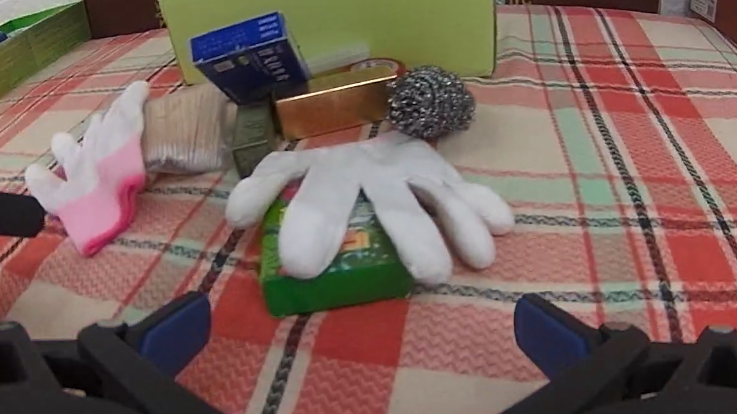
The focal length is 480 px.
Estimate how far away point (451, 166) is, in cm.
26.7
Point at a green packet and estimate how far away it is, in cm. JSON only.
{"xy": [332, 258], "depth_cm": 18.3}
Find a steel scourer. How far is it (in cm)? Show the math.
Pixel: (429, 101)
Endpoints: (428, 142), (434, 67)
Span in pixels = √((434 - 428)² + (142 - 67)²) = 75 px
Real span ≈ 4.4 cm
Distance from the camera = focal length · real span / span in pixels = 480 · 4.4 / 75 = 28.2 cm
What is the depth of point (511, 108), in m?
0.32
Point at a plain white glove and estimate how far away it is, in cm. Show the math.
Pixel: (377, 194)
Endpoints: (228, 200), (512, 213)
Span in pixels = √((512 - 228)² + (213 - 200)²) = 284 px
Real span ≈ 13.1 cm
Distance from the camera = focal length · real span / span in pixels = 480 · 13.1 / 284 = 22.1 cm
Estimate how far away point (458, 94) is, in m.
0.27
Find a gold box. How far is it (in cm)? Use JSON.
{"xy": [332, 106], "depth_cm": 30.3}
